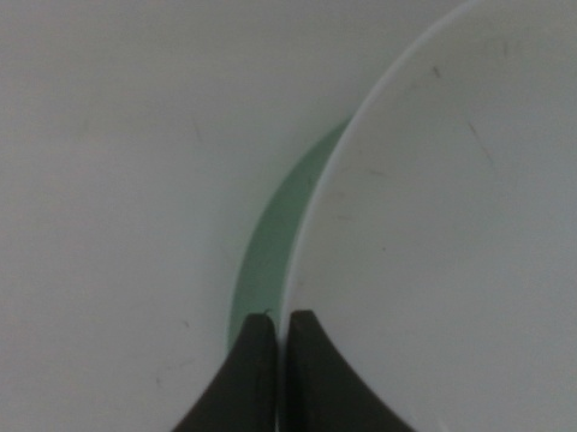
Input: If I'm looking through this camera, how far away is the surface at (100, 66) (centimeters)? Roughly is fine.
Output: About 18 cm.
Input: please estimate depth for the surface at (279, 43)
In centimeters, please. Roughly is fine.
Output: Maybe 20 cm.
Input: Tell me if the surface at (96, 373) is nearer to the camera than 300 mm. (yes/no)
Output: yes
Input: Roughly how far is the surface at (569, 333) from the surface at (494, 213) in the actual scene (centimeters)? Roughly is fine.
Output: 4 cm
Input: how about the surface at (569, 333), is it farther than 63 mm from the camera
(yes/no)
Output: yes
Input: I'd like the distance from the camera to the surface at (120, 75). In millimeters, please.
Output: Somewhere near 182 mm.
